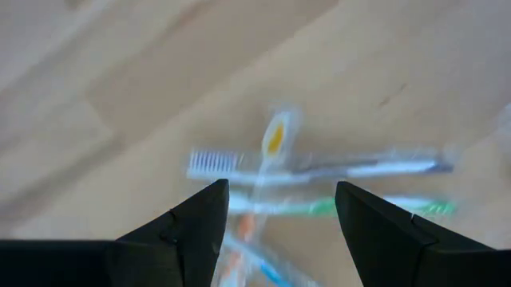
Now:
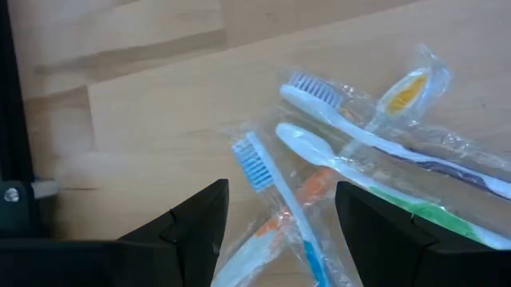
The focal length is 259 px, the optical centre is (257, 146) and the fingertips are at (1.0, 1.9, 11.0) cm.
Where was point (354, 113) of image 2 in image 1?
[247, 167]
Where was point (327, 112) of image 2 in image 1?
[230, 175]
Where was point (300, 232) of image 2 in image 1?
[254, 263]
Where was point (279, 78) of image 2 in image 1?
[181, 163]
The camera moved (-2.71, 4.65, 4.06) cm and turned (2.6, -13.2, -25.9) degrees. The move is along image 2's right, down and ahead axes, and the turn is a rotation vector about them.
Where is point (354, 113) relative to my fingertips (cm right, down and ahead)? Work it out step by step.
Same point in image 1: (247, 167)
Lens distortion: small
Corrected for the turn = (247, 167) rotated by (-2.6, 13.2, 25.9) degrees = (294, 186)
Disparity in y = 186 − 113 = 73 px
Pixels from centre = 186 − 146 = 40 px
Depth = (focal length × move down − pixels from centre × move ahead) / disparity = (259 × 4.65 − 40 × 4.06) / 73 = (1204.35 − 162.4) / 73 = 1041.95 / 73 = 14.3 cm
Right of the camera = (x − centre x) × depth / focal length = (354 − 257) × 14.3 / 259 = 5.4 cm
Down from the camera = (y − centre y) × depth / focal length = (113 − 146) × 14.3 / 259 = -1.8 cm
Offset = (right, down, depth) − fingertips = (5.4, -1.8, 14.3) − (1.0, 1.9, 11.0) = (4.4, -3.7, 3.3) cm
Would the fingertips close on that exact spot? no
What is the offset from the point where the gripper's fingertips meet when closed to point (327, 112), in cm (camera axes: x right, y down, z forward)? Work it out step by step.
Same point in image 1: (230, 175)
Lens distortion: small
Corrected for the turn = (230, 175) rotated by (-2.6, 13.2, 25.9) degrees = (275, 185)
Disparity in y = 185 − 112 = 73 px
Pixels from centre = 185 − 146 = 39 px
Depth = (focal length × move down − pixels from centre × move ahead) / disparity = (259 × 4.65 − 39 × 4.06) / 73 = (1204.35 − 158.34) / 73 = 1046.01 / 73 = 14.3 cm
Right of the camera = (x − centre x) × depth / focal length = (327 − 257) × 14.3 / 259 = 3.9 cm
Down from the camera = (y − centre y) × depth / focal length = (112 − 146) × 14.3 / 259 = -1.9 cm
Offset = (right, down, depth) − fingertips = (3.9, -1.9, 14.3) − (1.0, 1.9, 11.0) = (2.9, -3.8, 3.3) cm
Would the fingertips close on that exact spot? no
